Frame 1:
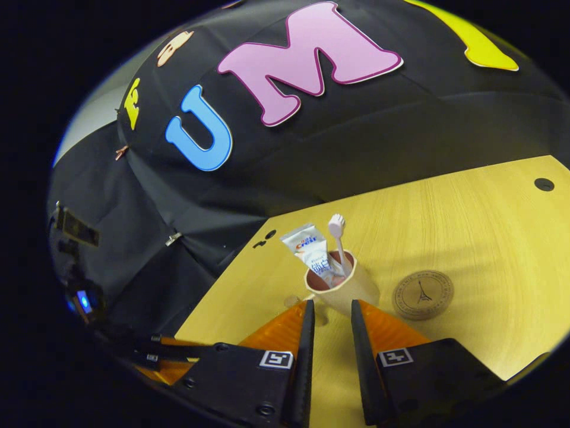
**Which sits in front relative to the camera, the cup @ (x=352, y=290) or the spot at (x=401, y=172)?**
The cup @ (x=352, y=290).

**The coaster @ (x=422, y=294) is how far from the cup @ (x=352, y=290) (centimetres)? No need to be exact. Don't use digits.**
Eleven centimetres.

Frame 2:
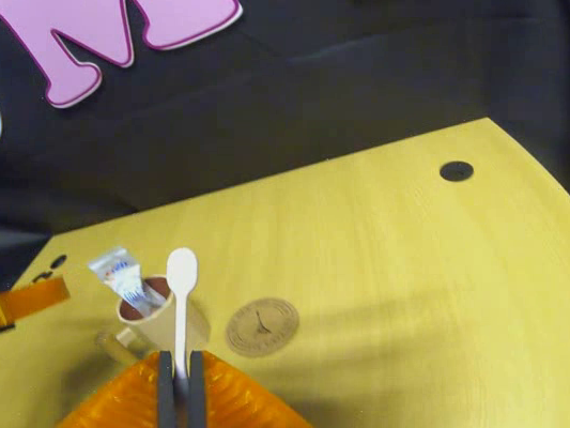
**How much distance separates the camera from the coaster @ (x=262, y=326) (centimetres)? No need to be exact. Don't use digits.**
Thirty-nine centimetres.

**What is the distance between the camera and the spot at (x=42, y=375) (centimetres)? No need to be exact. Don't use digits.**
Thirty-nine centimetres.

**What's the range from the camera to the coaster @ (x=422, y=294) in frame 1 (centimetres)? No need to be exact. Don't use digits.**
Nineteen centimetres.

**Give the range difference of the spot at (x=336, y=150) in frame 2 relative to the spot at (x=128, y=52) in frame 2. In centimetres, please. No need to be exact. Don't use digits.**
Eighteen centimetres.

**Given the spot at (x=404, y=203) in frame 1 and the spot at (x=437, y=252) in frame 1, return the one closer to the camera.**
The spot at (x=437, y=252) in frame 1.

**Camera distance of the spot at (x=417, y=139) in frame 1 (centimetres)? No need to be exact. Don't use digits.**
Thirty-two centimetres.

